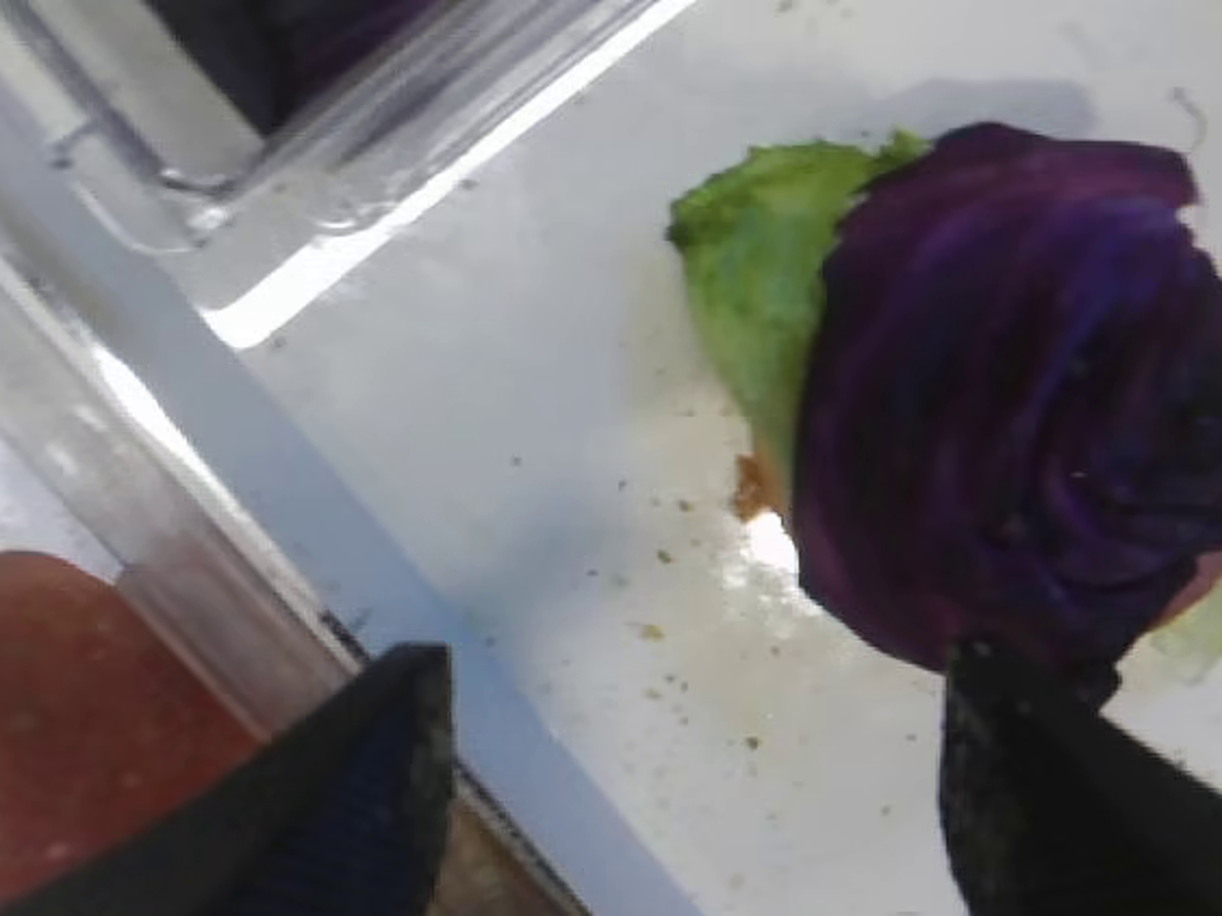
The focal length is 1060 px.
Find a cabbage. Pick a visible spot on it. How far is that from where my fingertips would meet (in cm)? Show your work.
Where the fingertips would meet: at (699, 716), depth ≈ 12.1 cm
Cabbage: at (1008, 389), depth ≈ 16.5 cm
Ahead = object depth - fingertip depth = 16.5 - 12.1 = 4.4 cm
Right of the fingertips ≈ 4.8 cm
Down from the fingertips ≈ -4.1 cm
Total distance = √(ahead² + right² + down²) = √(4.4² + 4.8² + (-4.1)²) = 7.7 cm
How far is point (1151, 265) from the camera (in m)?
0.167
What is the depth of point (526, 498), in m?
0.215
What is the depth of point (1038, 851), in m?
0.093
